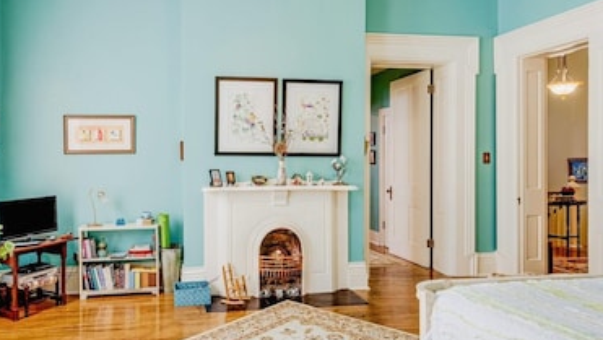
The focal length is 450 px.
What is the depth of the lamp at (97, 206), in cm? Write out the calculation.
Opposite edges: (97, 187), (99, 225)
Real span ≈ 36.4 cm
Apparent span = √((99 − 97)² + (225 − 187)²) = 38 px
Distance = focal length × real span / apparent span = 450 × 36.4 / 38 = 431.1 cm
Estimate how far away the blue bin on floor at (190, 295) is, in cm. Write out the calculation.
Opposite edges: (173, 294), (211, 294)
Real span ≈ 32.8 cm
Apparent span = 211 − 173 = 38 px
Distance = focal length × real span / apparent span = 450 × 32.8 / 38 = 388.4 cm
